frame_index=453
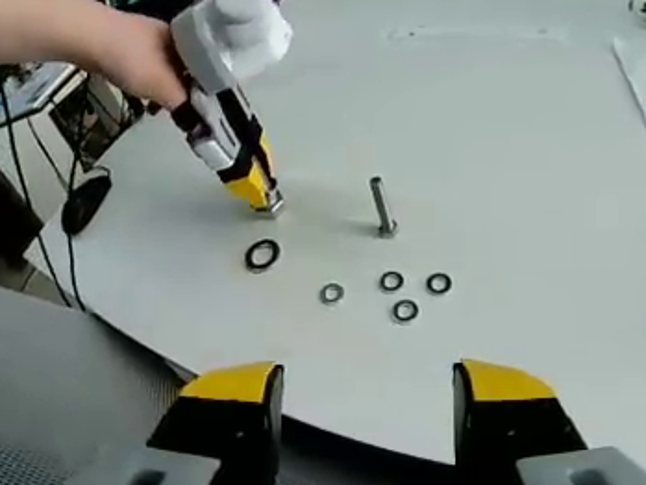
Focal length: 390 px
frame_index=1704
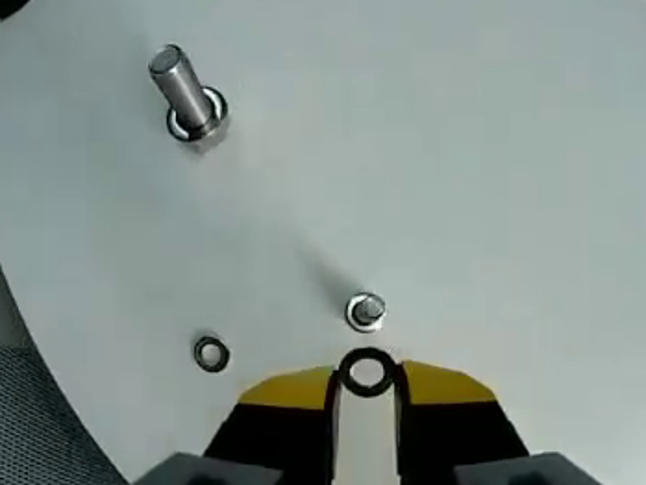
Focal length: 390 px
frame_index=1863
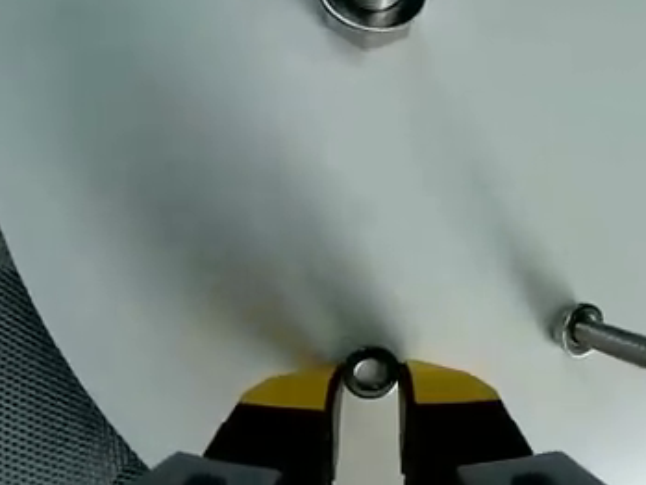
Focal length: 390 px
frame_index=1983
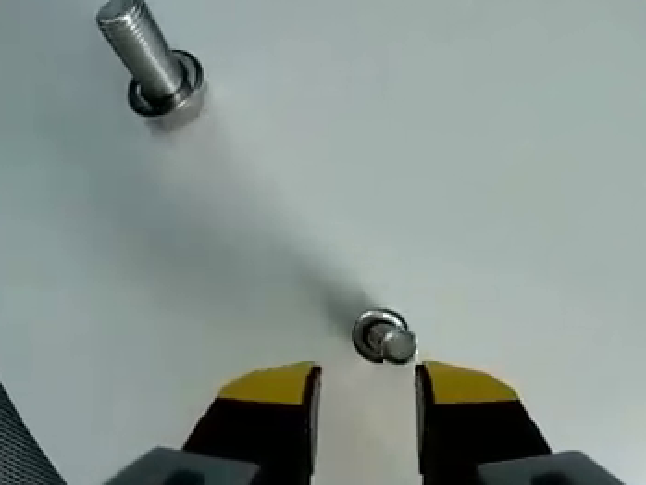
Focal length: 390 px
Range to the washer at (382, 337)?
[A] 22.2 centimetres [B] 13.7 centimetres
B
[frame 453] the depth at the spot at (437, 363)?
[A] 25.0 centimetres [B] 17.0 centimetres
A
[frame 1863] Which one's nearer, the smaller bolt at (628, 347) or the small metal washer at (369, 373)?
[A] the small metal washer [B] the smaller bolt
B
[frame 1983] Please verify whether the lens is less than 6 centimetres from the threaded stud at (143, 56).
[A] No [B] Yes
A
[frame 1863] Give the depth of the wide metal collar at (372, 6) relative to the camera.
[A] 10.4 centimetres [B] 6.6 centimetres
A
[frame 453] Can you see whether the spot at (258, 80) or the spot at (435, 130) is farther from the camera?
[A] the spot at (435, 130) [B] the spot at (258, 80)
B
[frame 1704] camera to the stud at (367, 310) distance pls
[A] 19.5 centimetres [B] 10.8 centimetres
A
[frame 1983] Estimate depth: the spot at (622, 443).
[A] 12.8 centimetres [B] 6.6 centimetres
A
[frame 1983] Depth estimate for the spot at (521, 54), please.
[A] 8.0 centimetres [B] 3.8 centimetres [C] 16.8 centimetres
C
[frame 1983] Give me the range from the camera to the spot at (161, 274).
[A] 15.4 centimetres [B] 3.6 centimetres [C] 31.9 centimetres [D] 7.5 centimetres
A
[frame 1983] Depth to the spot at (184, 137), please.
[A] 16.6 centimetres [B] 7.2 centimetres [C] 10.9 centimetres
A
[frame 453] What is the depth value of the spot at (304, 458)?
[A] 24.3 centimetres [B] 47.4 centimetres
A
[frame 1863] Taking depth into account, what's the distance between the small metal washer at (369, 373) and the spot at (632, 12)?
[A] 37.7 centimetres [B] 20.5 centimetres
B
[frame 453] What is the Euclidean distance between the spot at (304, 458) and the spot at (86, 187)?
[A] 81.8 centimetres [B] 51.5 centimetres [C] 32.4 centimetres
B
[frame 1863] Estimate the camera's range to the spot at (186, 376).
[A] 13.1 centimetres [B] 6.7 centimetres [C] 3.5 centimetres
A
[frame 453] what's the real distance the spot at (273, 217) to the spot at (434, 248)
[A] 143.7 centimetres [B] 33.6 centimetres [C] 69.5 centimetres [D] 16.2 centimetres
D
